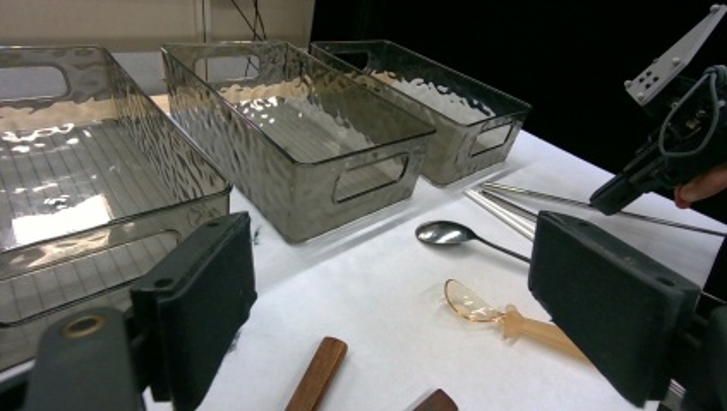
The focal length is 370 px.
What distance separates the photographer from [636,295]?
0.221 ft

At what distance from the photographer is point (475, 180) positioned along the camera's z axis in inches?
17.11

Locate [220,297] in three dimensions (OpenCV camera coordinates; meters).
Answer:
(-0.030, 0.019, 0.078)

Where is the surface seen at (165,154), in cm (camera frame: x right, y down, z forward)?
(-15.8, -4.1, 29.5)

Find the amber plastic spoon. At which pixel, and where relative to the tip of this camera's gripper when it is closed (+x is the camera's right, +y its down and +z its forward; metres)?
(504, 315), offset (0.092, 0.072, 0.154)

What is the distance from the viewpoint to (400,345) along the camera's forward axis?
243 millimetres

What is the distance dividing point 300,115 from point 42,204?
284 mm

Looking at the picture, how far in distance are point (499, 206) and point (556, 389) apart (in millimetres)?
203

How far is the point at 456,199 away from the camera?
397 millimetres

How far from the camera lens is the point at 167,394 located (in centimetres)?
6.8

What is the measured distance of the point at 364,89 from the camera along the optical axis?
394 mm

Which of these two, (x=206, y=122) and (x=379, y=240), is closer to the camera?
(x=379, y=240)

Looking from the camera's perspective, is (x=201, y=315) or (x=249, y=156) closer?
(x=201, y=315)

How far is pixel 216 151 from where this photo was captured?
0.347 meters

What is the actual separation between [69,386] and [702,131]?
0.410 m

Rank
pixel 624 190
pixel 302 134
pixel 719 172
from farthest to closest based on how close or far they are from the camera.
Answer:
pixel 302 134 → pixel 624 190 → pixel 719 172

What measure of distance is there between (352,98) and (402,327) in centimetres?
25.9

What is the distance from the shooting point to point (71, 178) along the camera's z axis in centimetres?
30.4
